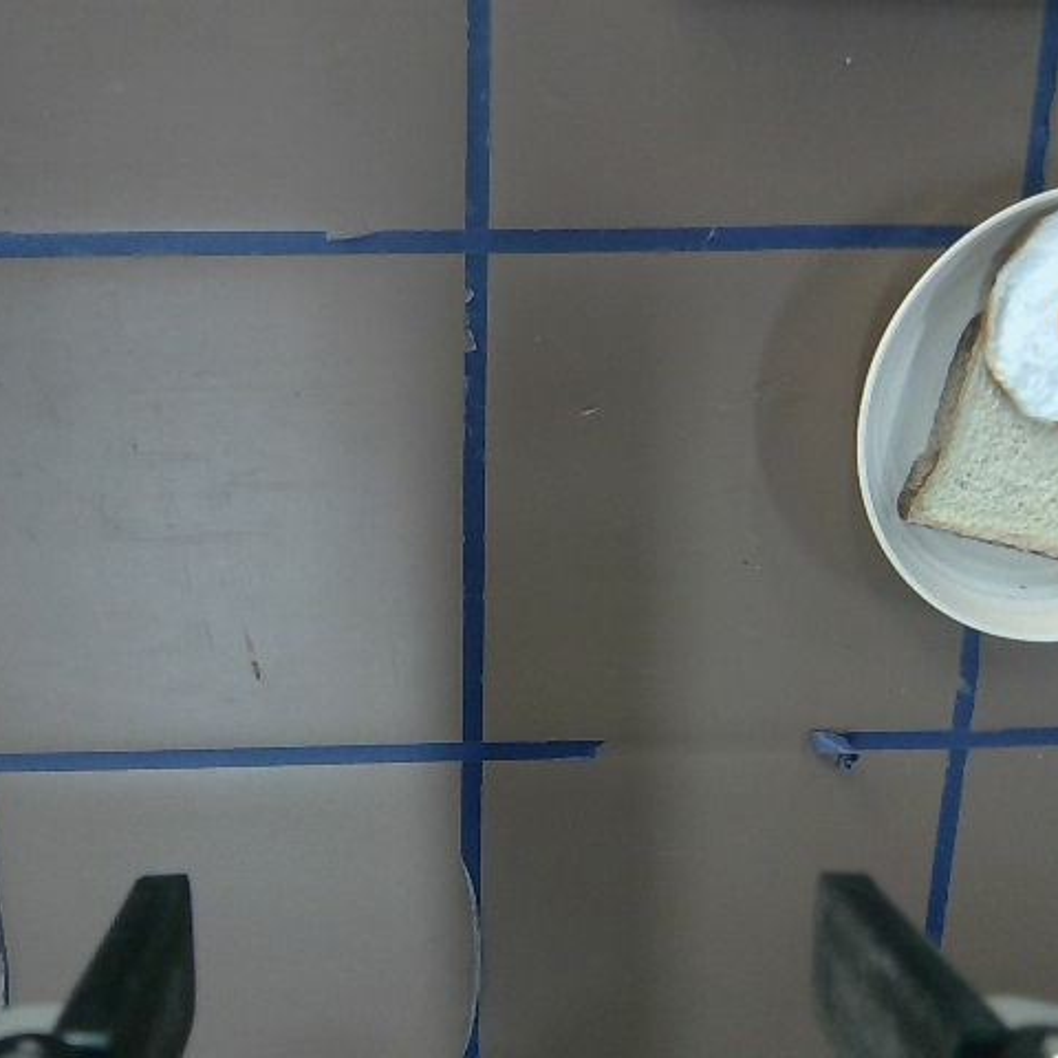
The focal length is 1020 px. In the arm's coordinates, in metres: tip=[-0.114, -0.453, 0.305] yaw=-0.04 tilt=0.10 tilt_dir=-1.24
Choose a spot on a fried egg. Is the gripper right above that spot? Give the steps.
Fried egg: at (1050, 342)
Where the gripper would land: (422, 520)
Gap right in the picture ≈ 0.262 m
Gap up in the picture ≈ 0.076 m
Picture right, in the arm's axes = (cos(yaw), sin(yaw)) = (cos(-0.04), sin(-0.04)) = (0.999, -0.040)
Picture up, in the arm's axes = (-sin(yaw), cos(yaw)) = (0.040, 0.999)
Move = gap right · picture right + gap up · picture up = 0.262 · (0.999, -0.040) + 0.076 · (0.040, 0.999) = (0.265, 0.065) m
Target = tip + move = (-0.114, -0.453) + (0.265, 0.065) = (0.151, -0.388) m
Length of the move = √(0.265² + 0.065²) = 0.273 m
Lined up (within 0.02 m)? 0.273 ≥ 0.02, so no
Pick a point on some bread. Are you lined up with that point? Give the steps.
Bread: at (999, 474)
Where the gripper would land: (422, 520)
Gap right in the picture ≈ 0.252 m
Gap up in the picture ≈ 0.018 m
Picture right, in the arm's axes = (cos(yaw), sin(yaw)) = (cos(-0.04), sin(-0.04)) = (0.999, -0.040)
Picture up, in the arm's axes = (-sin(yaw), cos(yaw)) = (0.040, 0.999)
Move = gap right · picture right + gap up · picture up = 0.252 · (0.999, -0.040) + 0.018 · (0.040, 0.999) = (0.252, 0.008) m
Target = tip + move = (-0.114, -0.453) + (0.252, 0.008) = (0.138, -0.445) m
Length of the move = √(0.252² + 0.008²) = 0.252 m
Lined up (within 0.02 m)? 0.252 ≥ 0.02, so no
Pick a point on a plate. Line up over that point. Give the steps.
Plate: at (1010, 594)
Where the gripper would land: (422, 520)
Gap right in the picture ≈ 0.270 m
Gap up in the picture ≈ -0.039 m
Picture right, in the arm's axes = (cos(yaw), sin(yaw)) = (cos(-0.04), sin(-0.04)) = (0.999, -0.040)
Picture up, in the arm's axes = (-sin(yaw), cos(yaw)) = (0.040, 0.999)
Move = gap right · picture right + gap up · picture up = 0.270 · (0.999, -0.040) + (-0.039) · (0.040, 0.999) = (0.268, -0.050) m
Target = tip + move = (-0.114, -0.453) + (0.268, -0.050) = (0.154, -0.503) m
Length of the move = √(0.268² + (-0.050)²) = 0.273 m
Already lined up (within 0.02 m)? 0.273 ≥ 0.02, so no
